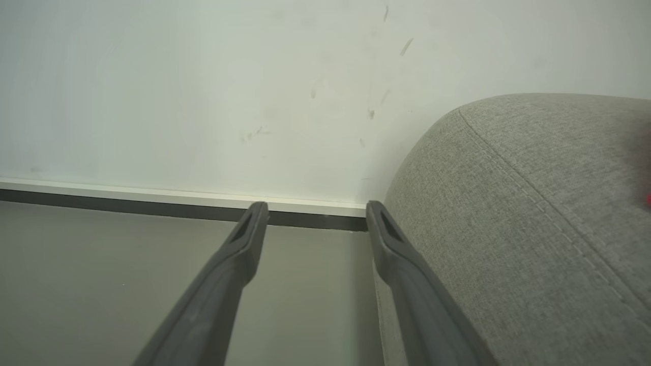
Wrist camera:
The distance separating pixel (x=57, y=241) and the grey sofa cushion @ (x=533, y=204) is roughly 71.2 cm.
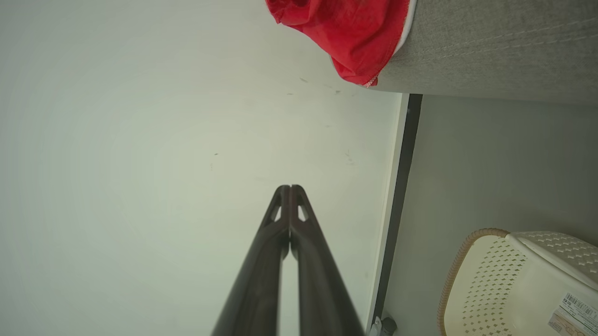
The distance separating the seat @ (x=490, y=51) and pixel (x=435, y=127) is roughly 52.6 cm.
